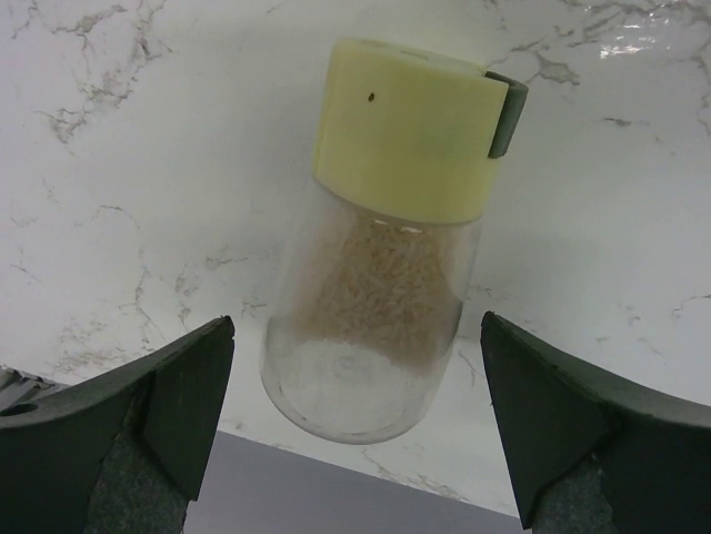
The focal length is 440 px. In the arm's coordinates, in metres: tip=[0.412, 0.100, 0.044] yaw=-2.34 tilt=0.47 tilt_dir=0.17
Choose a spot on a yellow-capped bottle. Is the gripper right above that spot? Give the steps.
Yellow-capped bottle: at (418, 122)
Where the gripper would land: (357, 323)
Offset right in the picture ≈ 0.020 m
Offset up in the picture ≈ 0.073 m
Picture right, in the arm's axes = (cos(yaw), sin(yaw)) = (cos(-2.34), sin(-2.34)) = (-0.696, -0.718)
Picture up, in the arm's axes = (-sin(yaw), cos(yaw)) = (0.718, -0.696)
Move = offset right · picture right + offset up · picture up = 0.020 · (-0.696, -0.718) + 0.073 · (0.718, -0.696) = (0.038, -0.065) m
New position = tip + move = (0.412, 0.100) + (0.038, -0.065) = (0.450, 0.035) m
Distance to move = √(0.038² + (-0.065)²) = 0.075 m
Lined up (within 0.02 m)? 0.075 ≥ 0.02, so no
